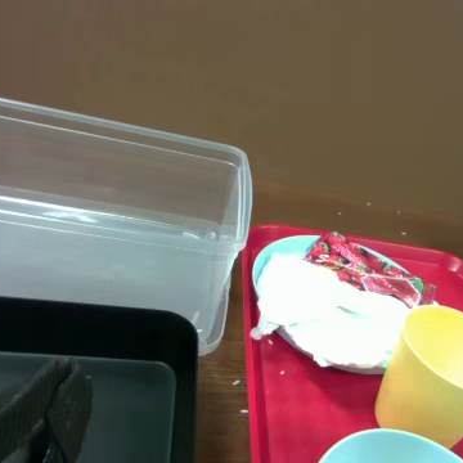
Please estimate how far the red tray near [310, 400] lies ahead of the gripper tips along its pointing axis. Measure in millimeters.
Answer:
147 mm
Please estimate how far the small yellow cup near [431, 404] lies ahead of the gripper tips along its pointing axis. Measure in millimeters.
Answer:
109 mm
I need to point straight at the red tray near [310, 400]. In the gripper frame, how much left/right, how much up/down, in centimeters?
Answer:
1.5 cm right, 17.0 cm down
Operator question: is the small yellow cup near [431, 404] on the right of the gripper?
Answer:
yes
